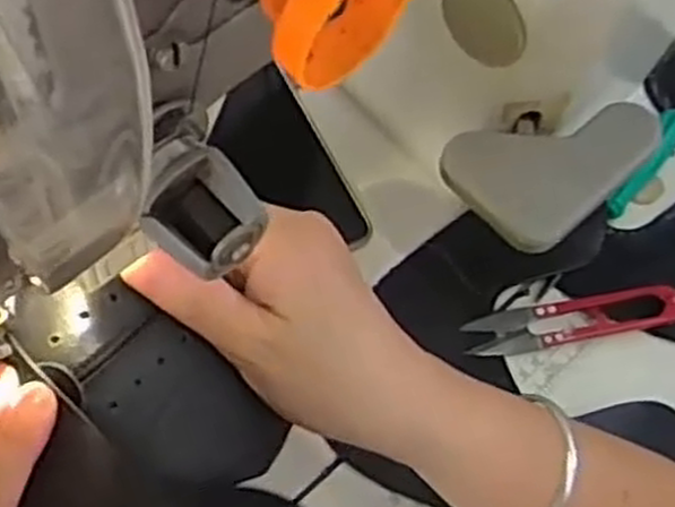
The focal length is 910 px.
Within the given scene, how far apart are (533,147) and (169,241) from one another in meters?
0.310

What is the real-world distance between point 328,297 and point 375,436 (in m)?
0.051

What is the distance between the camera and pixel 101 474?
0.274 m

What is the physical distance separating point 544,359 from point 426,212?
0.104 m

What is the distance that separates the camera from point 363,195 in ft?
1.733

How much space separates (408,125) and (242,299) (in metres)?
0.245

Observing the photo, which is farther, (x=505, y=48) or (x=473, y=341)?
(x=473, y=341)

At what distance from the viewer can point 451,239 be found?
51.3 cm

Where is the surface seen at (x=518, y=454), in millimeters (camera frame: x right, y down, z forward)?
(66, 74, 333)

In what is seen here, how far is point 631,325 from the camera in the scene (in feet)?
1.630

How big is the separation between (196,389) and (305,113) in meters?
0.257

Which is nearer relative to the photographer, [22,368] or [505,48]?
[22,368]

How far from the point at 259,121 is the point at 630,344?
24.6cm

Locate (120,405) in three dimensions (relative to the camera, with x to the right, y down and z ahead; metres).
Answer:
(-0.071, 0.050, 0.293)

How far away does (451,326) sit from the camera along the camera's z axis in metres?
0.497

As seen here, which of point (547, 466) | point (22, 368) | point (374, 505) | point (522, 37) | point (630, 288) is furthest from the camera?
point (630, 288)

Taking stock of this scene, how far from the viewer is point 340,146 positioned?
0.533 m

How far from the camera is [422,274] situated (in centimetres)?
50.5

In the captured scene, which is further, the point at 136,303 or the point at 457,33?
the point at 457,33

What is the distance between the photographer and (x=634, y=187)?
0.533 m

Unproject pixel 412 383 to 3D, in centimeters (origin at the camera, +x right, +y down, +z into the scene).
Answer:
(2.6, 4.5, 31.5)

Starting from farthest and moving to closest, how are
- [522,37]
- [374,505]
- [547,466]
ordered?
[374,505] → [522,37] → [547,466]

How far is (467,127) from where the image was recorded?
486mm
